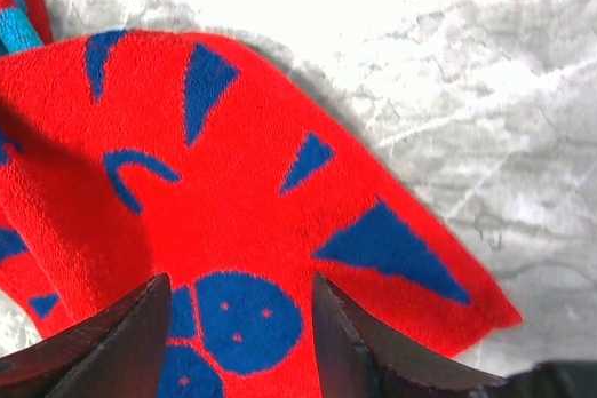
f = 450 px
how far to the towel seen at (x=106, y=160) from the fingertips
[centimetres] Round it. 8 cm
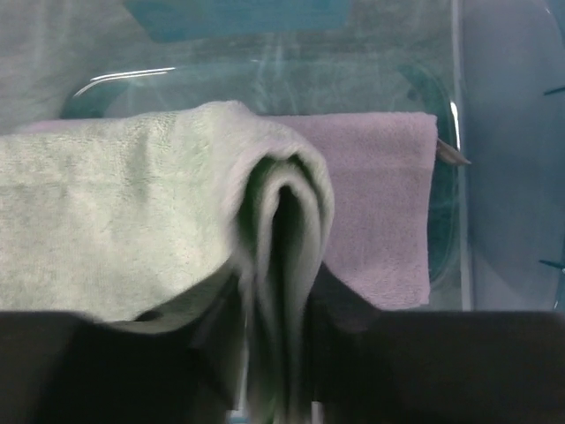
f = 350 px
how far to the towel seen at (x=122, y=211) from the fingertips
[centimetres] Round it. 10 cm
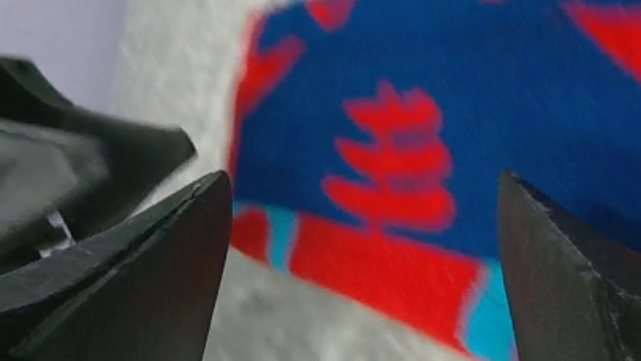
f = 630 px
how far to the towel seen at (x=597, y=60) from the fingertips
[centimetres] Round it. 7 cm
